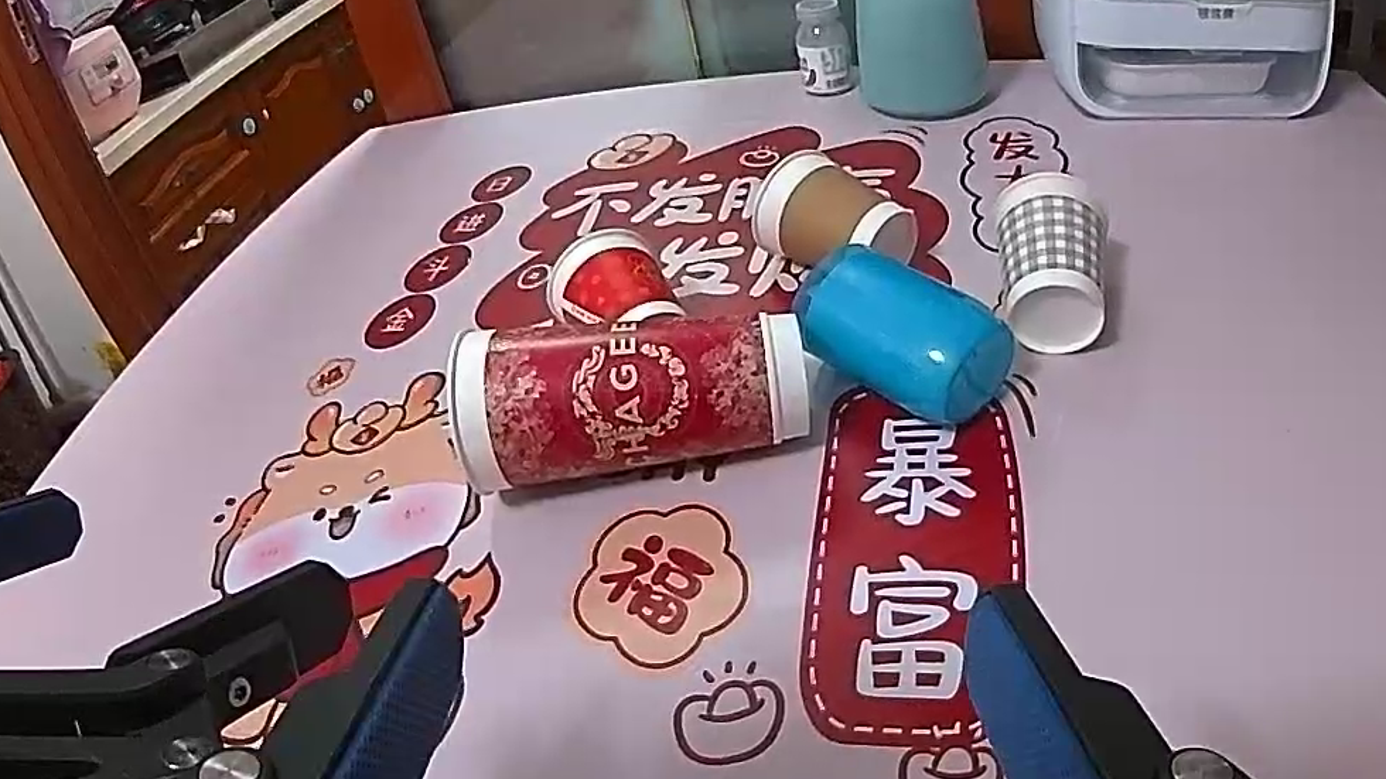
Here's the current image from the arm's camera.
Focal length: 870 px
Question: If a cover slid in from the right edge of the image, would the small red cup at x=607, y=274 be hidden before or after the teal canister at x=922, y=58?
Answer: after

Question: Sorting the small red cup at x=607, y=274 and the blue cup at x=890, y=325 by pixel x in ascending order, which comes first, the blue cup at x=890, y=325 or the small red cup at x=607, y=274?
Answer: the small red cup

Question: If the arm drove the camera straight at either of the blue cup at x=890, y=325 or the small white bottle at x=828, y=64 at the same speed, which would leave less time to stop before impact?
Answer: the blue cup

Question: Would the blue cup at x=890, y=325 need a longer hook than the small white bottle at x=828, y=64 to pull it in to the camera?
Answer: no

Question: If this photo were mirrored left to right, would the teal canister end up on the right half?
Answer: no

